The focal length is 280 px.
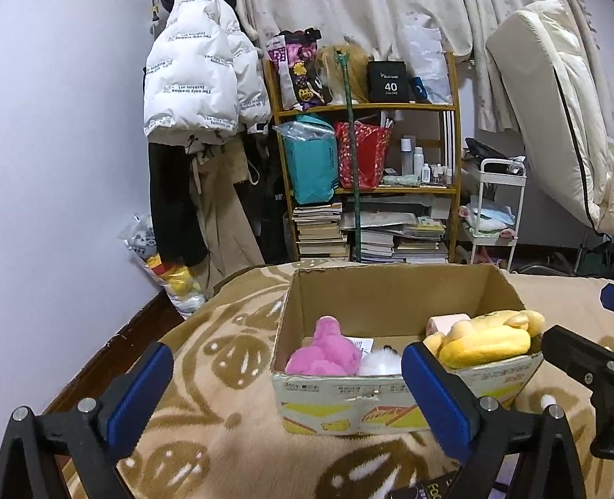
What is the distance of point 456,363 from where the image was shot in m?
0.190

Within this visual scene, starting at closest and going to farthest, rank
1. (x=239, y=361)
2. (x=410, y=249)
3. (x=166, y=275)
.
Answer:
1. (x=239, y=361)
2. (x=166, y=275)
3. (x=410, y=249)

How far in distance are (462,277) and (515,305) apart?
7.9cm

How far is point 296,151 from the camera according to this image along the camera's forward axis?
3.114 feet

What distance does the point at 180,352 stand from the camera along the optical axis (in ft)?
1.271

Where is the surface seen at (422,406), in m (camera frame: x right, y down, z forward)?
(0.044, 0.056, 0.084)

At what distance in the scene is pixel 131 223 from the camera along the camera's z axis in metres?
0.963

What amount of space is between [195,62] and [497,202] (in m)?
1.270

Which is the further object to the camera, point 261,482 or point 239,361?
point 239,361

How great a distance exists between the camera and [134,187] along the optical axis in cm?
99.3

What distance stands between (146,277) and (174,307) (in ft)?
0.730

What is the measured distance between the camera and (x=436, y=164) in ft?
3.748

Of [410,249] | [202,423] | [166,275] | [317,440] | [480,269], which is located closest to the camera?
[317,440]

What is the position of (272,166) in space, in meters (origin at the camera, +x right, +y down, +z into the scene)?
(-0.146, -0.360, 1.171)

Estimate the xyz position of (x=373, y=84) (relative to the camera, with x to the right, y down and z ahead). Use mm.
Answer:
(253, -606, 878)

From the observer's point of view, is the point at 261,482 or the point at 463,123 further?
the point at 463,123

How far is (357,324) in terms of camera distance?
33.8cm

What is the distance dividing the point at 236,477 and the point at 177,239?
2.901ft

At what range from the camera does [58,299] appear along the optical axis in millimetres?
671

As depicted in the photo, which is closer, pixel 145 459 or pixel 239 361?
pixel 145 459

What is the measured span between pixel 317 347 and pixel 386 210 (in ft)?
3.110

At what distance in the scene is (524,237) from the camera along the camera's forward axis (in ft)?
3.923

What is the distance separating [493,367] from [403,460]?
0.127m
